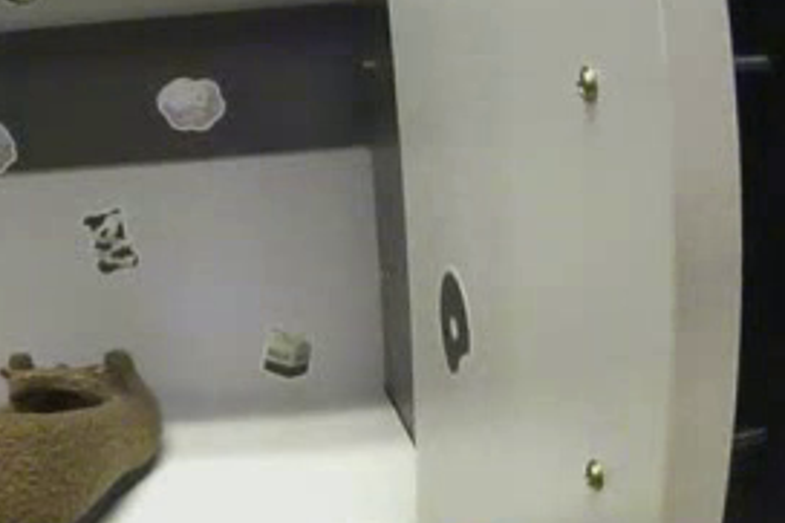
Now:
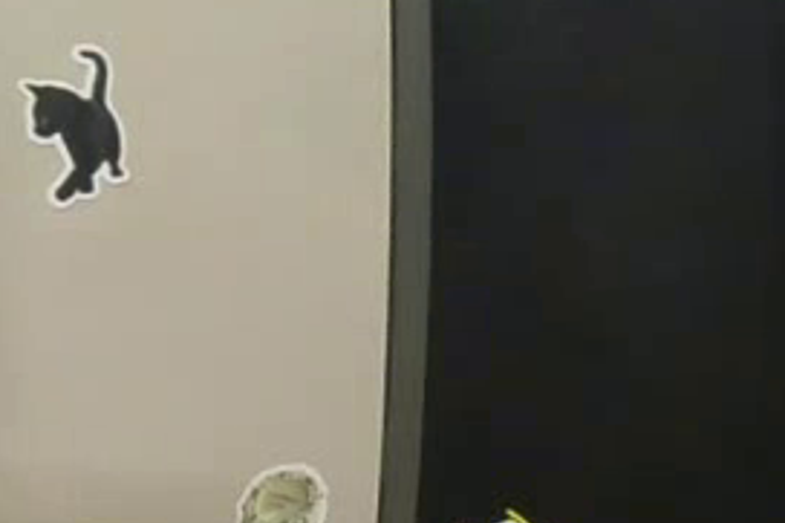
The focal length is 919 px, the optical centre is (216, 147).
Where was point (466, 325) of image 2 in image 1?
hidden
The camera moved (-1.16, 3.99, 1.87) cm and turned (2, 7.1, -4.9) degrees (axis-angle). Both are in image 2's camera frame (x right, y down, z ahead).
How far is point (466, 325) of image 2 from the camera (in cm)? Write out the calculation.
In image 1: hidden, so can't triangulate
Estimated depth ≈ 87.8 cm
